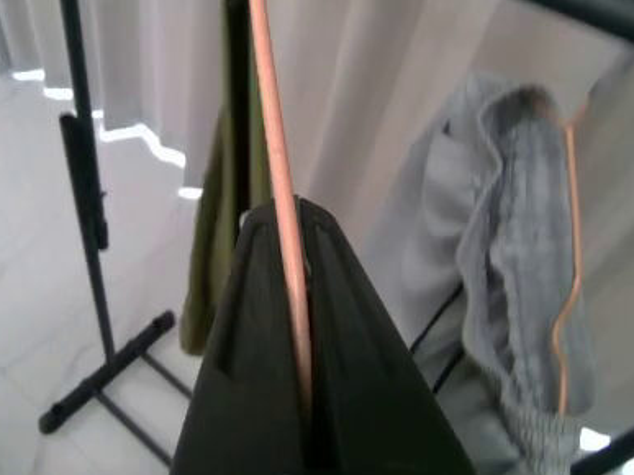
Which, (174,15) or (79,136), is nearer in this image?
(79,136)

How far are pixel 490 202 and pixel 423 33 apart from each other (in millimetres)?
744

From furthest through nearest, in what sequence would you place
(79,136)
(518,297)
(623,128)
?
(623,128)
(79,136)
(518,297)

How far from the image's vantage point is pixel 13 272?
1339 millimetres

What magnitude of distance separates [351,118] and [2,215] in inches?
41.17

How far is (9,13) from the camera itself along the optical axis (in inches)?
66.66

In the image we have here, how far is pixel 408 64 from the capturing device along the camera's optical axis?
1.116 meters

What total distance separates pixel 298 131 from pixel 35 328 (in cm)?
83.9

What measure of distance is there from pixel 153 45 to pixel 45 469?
1.149 meters

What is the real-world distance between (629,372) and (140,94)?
1.540 metres

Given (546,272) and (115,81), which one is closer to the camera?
(546,272)

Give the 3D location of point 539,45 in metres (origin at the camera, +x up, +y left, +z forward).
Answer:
(0.329, -0.376, 0.954)

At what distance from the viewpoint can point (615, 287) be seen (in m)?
1.148

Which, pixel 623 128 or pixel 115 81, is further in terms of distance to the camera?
pixel 115 81

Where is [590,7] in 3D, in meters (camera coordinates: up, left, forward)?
(0.125, -0.147, 0.307)

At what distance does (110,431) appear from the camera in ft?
3.742

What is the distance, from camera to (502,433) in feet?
1.114

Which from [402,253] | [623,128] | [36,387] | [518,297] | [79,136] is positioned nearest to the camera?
[518,297]

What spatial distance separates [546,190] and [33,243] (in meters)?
1.404

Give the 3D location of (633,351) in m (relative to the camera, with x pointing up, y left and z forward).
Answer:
(-0.246, -0.677, 1.246)

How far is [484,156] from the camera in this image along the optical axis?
42.8cm

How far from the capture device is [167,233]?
1537 mm

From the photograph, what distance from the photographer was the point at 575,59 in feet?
3.062
